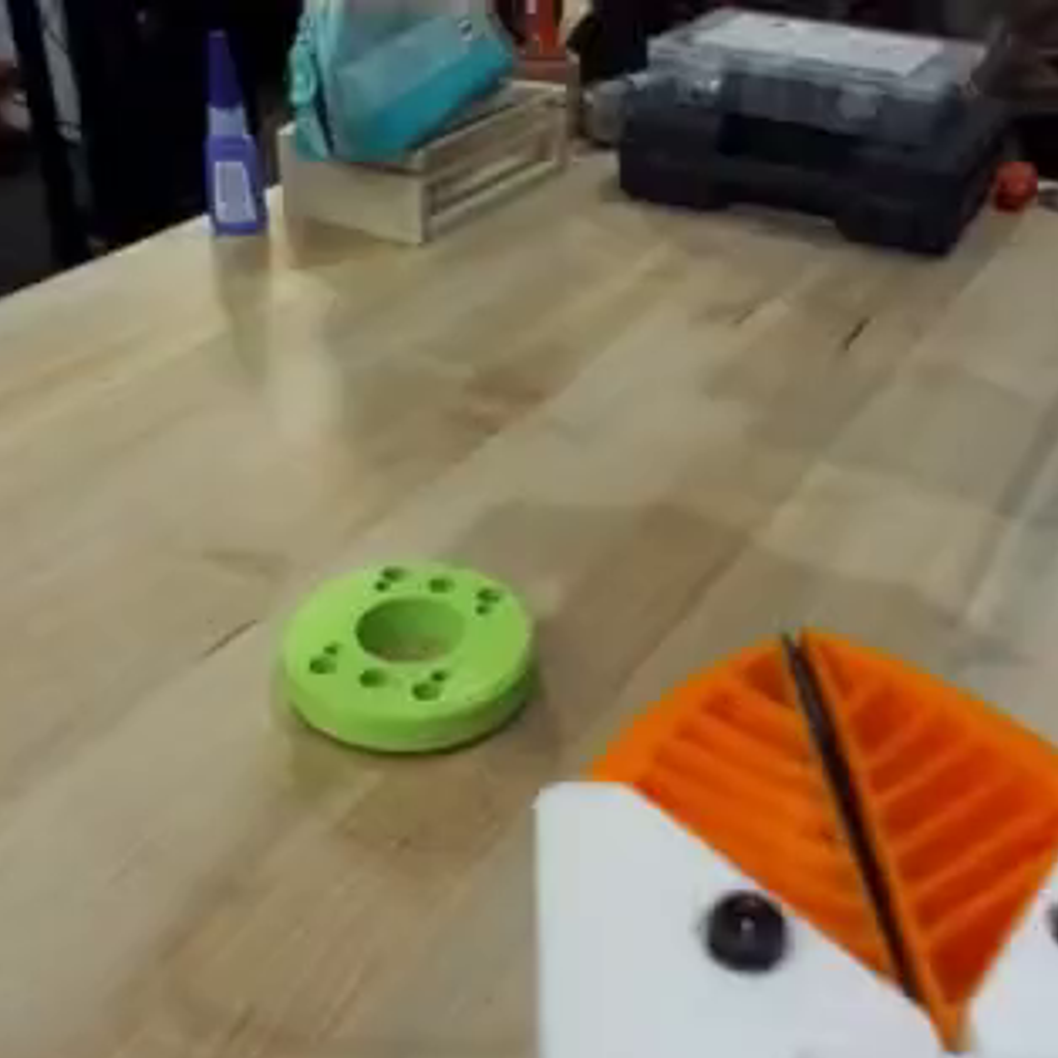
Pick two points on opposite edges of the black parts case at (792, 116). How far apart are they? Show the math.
True size: about 24.3 cm
Opposite edges: (630, 85), (994, 156)
Size in the image = sqrt((994 - 630)^2 + (156 - 85)^2) = 371 px
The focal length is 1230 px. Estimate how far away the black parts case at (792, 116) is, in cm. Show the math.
Depth = focal length * true size / size in the image = 1230 * 24.3 / 371 = 80.6 cm
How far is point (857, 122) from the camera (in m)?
0.777
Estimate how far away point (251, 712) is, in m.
0.423
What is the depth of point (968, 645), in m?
0.464
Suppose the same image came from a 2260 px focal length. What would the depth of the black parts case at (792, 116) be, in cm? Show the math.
Depth = focal length * true size / size in the image = 2260 * 24.3 / 371 = 148.0 cm
